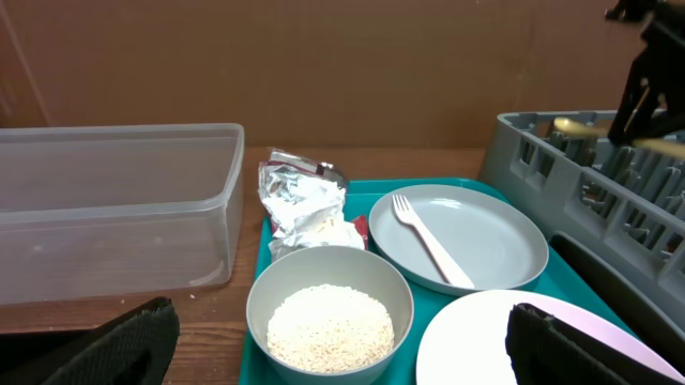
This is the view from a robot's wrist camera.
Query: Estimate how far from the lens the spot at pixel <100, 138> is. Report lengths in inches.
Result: 15.4 inches
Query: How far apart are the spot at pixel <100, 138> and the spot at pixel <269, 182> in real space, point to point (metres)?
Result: 0.201 metres
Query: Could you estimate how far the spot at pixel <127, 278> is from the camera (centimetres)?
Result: 29.7 centimetres
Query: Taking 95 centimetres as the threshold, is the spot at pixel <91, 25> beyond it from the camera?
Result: no
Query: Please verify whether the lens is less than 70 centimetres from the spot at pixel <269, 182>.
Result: yes
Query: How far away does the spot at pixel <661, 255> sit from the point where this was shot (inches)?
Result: 10.9 inches
